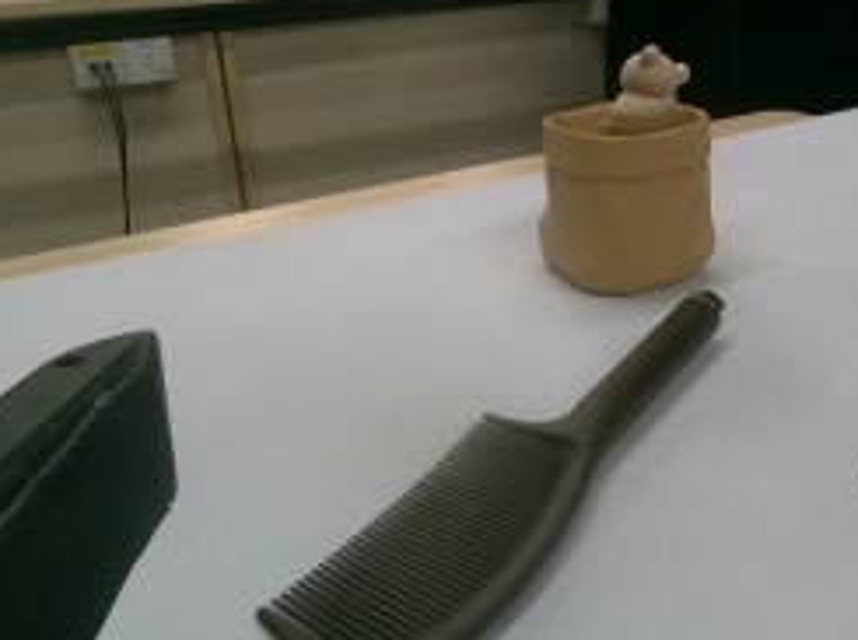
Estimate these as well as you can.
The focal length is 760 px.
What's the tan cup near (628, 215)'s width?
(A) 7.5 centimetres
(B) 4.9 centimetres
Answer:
(A)
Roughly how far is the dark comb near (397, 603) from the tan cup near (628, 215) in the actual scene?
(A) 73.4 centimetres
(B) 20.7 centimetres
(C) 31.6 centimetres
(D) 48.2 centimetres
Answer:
(B)
